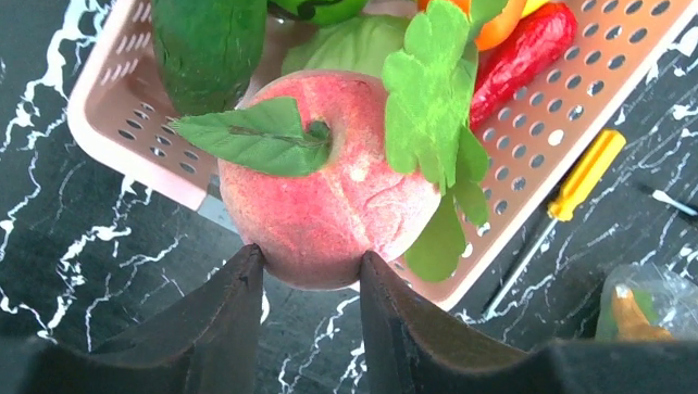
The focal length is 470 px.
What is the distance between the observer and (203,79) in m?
0.193

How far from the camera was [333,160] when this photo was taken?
0.130 metres

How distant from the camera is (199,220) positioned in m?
0.295

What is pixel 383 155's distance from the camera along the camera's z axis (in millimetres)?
132

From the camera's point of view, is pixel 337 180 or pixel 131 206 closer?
pixel 337 180

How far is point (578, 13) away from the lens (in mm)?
264

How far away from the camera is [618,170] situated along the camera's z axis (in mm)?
352

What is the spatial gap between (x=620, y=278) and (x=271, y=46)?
12.74 inches

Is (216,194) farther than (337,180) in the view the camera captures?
Yes

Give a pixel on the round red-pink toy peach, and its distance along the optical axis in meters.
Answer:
(328, 188), 0.129 meters

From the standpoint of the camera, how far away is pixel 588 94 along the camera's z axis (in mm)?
240

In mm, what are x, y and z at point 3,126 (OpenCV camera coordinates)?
(-193, -40, 248)

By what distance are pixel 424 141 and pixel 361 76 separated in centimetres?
2.7

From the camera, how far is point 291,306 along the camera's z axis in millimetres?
335

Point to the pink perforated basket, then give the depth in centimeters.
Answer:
(582, 91), 24.4 centimeters

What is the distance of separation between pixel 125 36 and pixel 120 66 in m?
0.021

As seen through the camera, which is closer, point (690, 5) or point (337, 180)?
point (337, 180)

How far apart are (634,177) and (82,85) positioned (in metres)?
0.364

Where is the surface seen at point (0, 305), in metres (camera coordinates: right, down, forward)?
(-0.226, 0.070, 0.286)
